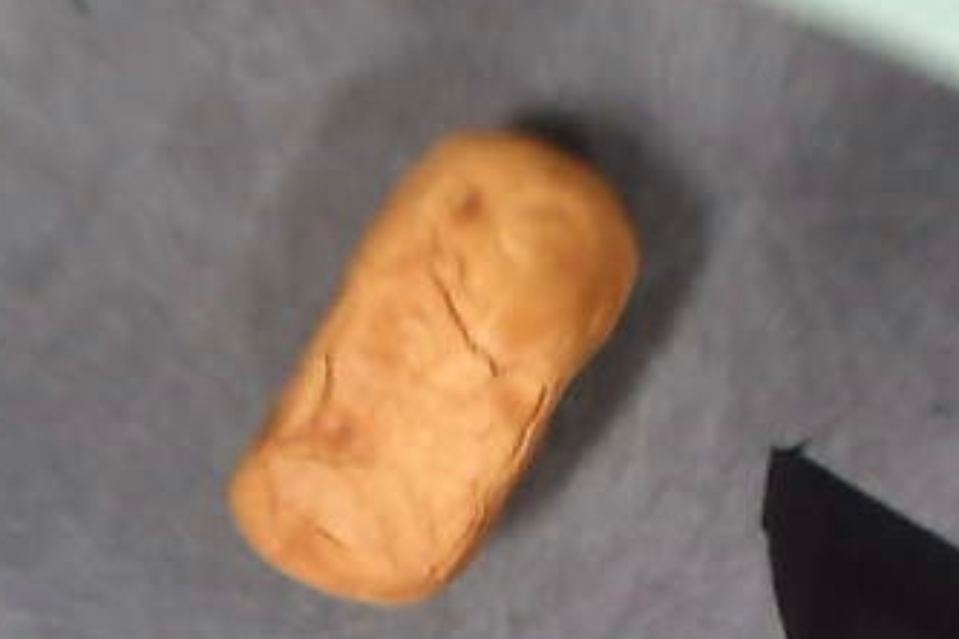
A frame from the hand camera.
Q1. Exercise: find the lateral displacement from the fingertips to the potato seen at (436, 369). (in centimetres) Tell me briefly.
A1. About 1.4 centimeters to the right, I think.

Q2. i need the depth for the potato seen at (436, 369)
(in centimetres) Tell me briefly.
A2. About 22.3 centimeters from the camera.

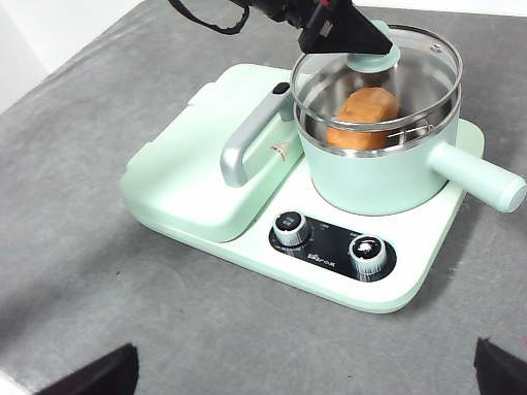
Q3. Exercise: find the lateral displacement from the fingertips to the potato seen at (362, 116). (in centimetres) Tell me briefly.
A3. About 5.2 centimeters to the right, I think.

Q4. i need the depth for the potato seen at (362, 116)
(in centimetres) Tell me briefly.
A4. About 43.0 centimeters from the camera.

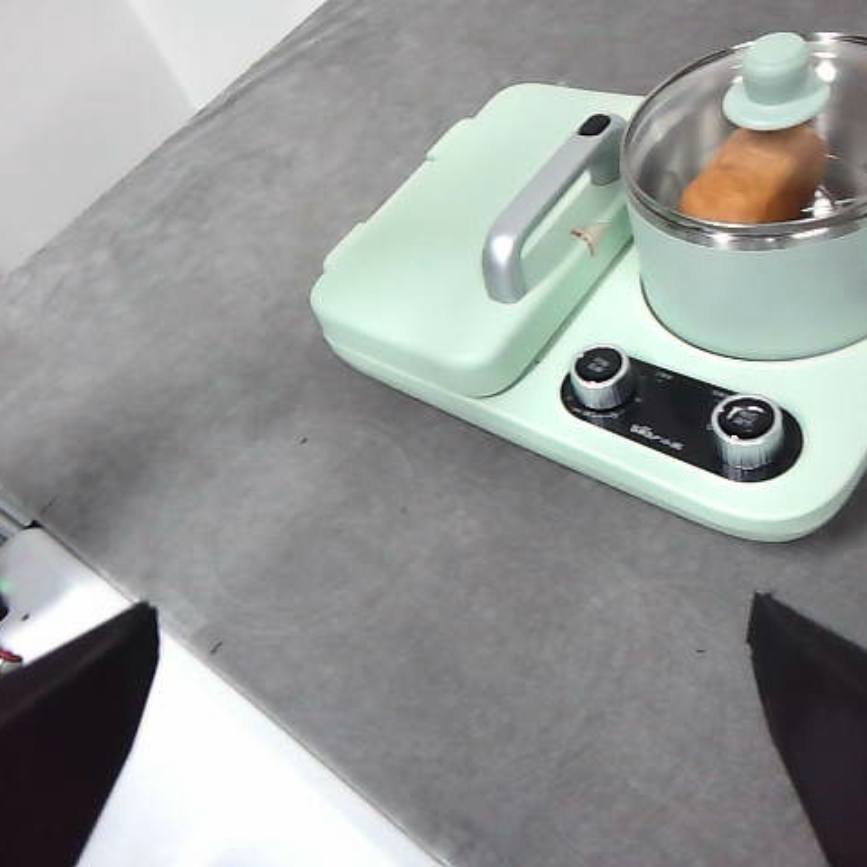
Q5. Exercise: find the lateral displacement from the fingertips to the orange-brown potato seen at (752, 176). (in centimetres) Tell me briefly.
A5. About 14.8 centimeters to the right, I think.

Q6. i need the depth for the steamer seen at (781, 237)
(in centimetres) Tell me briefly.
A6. About 37.2 centimeters from the camera.

